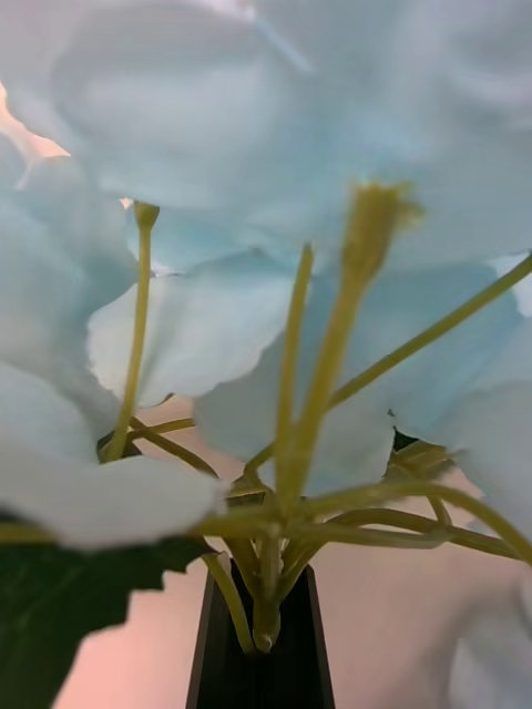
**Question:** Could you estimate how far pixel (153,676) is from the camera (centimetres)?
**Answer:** About 15.8 centimetres.

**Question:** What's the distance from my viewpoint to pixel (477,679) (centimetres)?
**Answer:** Approximately 16.1 centimetres.

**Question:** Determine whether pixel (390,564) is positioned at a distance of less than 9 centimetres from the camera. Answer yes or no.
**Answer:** no

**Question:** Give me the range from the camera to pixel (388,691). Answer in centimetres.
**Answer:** Looks like 16.0 centimetres.

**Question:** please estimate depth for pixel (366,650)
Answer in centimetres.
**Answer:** Estimated at 16.0 centimetres.

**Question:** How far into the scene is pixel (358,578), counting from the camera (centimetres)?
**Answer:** Somewhere near 16.0 centimetres.

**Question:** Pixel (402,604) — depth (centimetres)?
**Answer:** The camera is 16.0 centimetres from pixel (402,604).

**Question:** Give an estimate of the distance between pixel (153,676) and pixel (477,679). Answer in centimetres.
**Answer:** Estimated: 12.1 centimetres.

